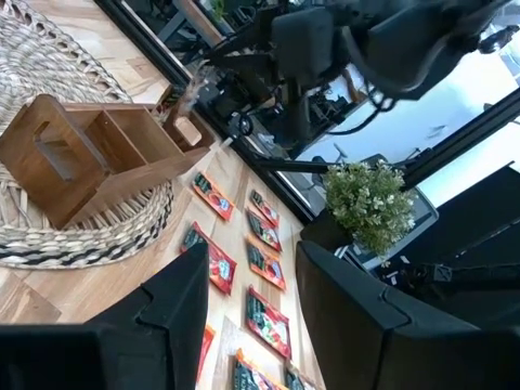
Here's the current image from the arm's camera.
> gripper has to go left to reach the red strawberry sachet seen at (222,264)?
yes
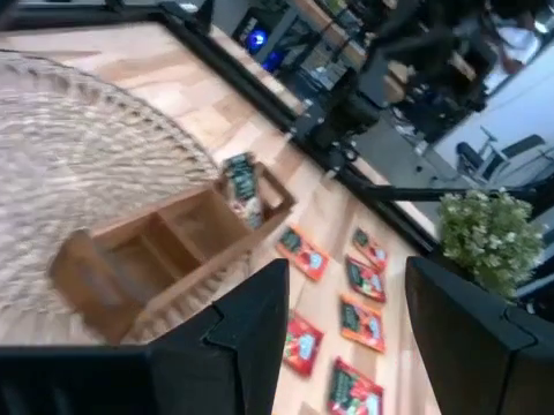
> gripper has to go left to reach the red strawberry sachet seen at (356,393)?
no
